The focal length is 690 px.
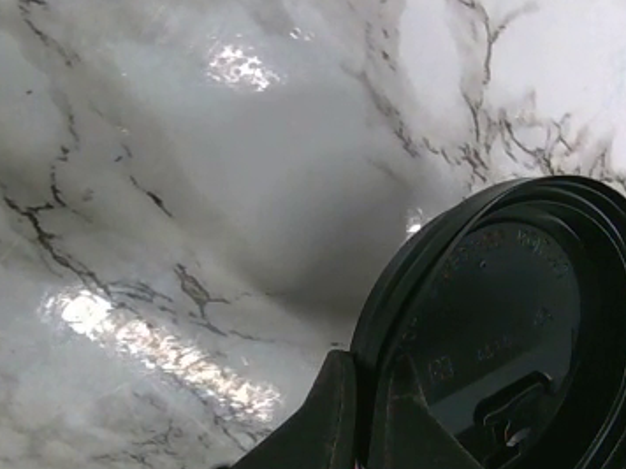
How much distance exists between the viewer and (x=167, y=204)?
0.575 ft

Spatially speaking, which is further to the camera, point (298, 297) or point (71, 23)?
point (298, 297)

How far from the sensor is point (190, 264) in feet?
0.599

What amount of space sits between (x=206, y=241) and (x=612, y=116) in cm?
14.5

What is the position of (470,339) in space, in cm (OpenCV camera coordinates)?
(3.6, 2.4, 15.5)

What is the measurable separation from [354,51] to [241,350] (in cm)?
8.7

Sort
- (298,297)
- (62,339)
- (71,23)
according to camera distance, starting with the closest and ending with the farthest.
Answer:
(71,23)
(62,339)
(298,297)

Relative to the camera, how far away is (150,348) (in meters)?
0.185

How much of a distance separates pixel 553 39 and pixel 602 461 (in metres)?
0.126

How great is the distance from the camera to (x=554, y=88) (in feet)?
0.706

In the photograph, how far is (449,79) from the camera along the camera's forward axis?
0.198 meters

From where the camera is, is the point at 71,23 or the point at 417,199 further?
the point at 417,199

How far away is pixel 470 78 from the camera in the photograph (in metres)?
0.201

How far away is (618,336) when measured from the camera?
0.171 metres

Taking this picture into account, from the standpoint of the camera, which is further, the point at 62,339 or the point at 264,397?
the point at 264,397

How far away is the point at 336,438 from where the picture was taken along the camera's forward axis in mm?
94

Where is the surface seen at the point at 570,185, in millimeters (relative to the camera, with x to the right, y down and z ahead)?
(56, -11, 145)

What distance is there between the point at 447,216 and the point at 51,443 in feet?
0.388

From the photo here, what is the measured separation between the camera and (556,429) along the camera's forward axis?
0.174 m

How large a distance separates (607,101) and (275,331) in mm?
136

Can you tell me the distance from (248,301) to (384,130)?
0.060 m

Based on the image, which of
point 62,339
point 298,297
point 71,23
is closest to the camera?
point 71,23

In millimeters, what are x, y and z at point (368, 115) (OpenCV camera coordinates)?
(15, -32, 190)
